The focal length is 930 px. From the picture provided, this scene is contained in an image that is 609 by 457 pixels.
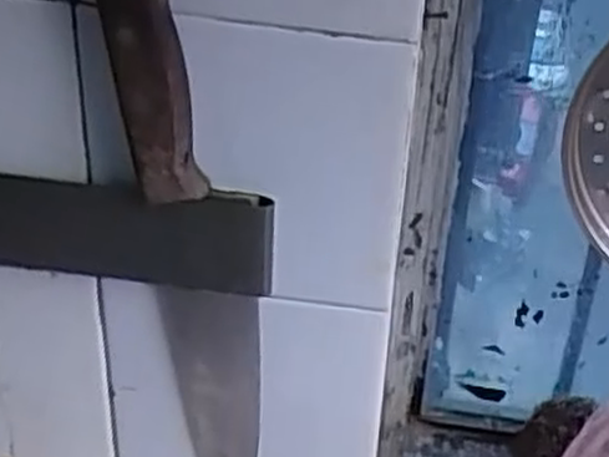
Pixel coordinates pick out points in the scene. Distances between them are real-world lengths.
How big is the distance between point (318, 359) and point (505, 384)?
21.1 centimetres

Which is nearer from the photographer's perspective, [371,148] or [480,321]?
[371,148]

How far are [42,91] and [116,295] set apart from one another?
0.12 metres

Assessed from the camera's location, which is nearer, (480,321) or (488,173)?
(488,173)

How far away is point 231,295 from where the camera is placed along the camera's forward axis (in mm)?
487

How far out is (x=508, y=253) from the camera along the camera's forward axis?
2.023 ft

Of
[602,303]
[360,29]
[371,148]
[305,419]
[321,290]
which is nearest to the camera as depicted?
[360,29]

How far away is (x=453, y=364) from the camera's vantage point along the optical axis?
0.67 m

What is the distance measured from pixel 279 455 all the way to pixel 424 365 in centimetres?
15.2

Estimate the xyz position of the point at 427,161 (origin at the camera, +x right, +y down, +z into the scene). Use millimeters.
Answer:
(67, -36, 493)

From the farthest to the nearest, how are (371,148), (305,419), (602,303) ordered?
(602,303) → (305,419) → (371,148)

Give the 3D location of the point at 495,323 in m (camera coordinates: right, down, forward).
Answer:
(0.134, 0.066, 0.647)

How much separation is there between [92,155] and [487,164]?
0.24m

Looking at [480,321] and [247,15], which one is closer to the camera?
[247,15]

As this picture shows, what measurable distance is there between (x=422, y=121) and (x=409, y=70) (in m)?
0.07

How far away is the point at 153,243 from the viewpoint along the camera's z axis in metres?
0.47

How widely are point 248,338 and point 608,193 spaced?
240mm

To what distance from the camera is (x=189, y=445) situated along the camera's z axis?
1.881 ft

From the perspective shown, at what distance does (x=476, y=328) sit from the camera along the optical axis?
0.65 meters

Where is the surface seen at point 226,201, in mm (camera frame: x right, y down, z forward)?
(-35, -14, 449)

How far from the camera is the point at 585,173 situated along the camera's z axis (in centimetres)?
56.4

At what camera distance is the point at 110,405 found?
1.845 ft

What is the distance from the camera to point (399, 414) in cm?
60.3
